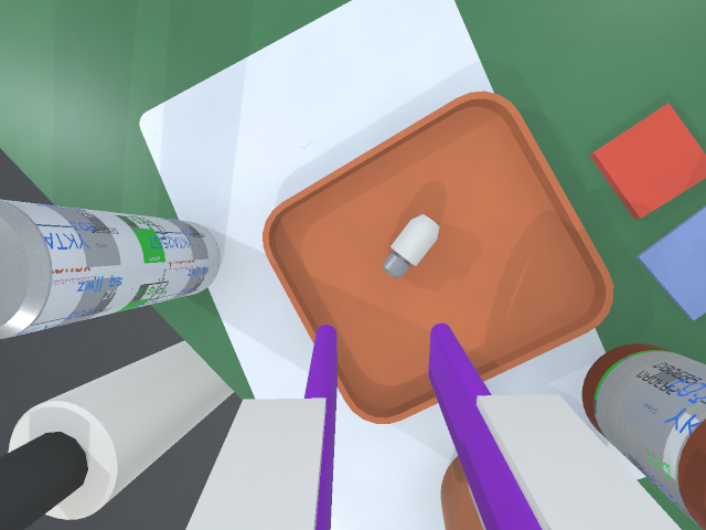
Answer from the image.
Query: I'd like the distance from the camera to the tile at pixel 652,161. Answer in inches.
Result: 8.5 inches
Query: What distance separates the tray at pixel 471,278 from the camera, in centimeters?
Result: 23.6 centimeters
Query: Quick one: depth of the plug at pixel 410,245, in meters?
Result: 0.220 meters
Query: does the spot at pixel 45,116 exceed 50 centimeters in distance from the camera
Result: No
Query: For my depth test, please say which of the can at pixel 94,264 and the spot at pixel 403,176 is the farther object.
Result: The spot at pixel 403,176
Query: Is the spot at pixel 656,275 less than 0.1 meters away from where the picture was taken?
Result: No
